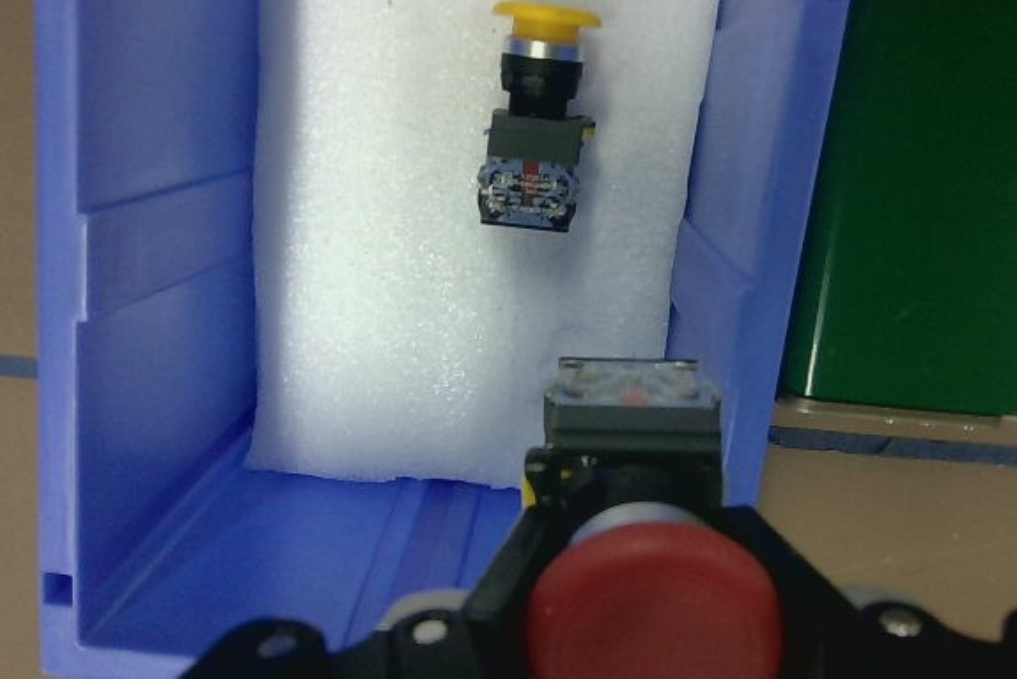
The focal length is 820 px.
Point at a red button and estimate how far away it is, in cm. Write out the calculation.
Pixel: (659, 600)
Edges: (530, 600), (776, 600)
Size in the image = 776 − 530 = 246 px
True size ≈ 3.6 cm
Distance from the camera = focal length × true size / size in the image = 820 × 3.6 / 246 = 12.0 cm
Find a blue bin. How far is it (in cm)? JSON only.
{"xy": [170, 545], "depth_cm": 28.5}
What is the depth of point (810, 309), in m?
0.29
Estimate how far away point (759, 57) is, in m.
0.24
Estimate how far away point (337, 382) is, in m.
0.33
